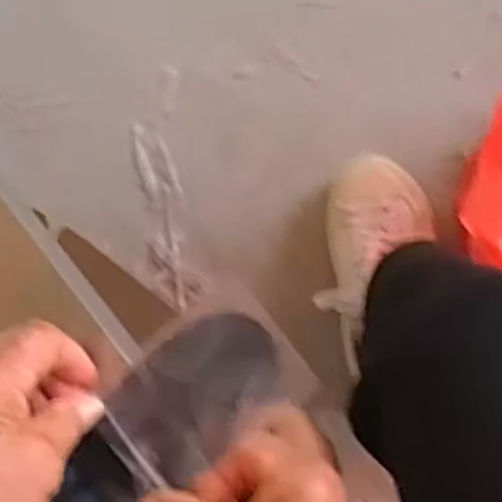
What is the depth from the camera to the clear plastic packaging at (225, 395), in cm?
39.8
